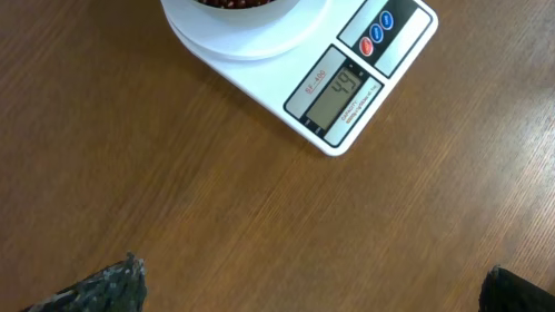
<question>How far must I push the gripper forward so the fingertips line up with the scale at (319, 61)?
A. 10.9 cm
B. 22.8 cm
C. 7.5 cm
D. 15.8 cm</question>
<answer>B. 22.8 cm</answer>
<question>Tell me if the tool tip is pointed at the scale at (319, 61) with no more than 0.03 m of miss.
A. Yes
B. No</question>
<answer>A. Yes</answer>
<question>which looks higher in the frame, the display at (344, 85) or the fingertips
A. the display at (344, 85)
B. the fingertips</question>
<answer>A. the display at (344, 85)</answer>
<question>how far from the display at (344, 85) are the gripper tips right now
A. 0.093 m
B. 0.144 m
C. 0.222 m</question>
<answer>C. 0.222 m</answer>
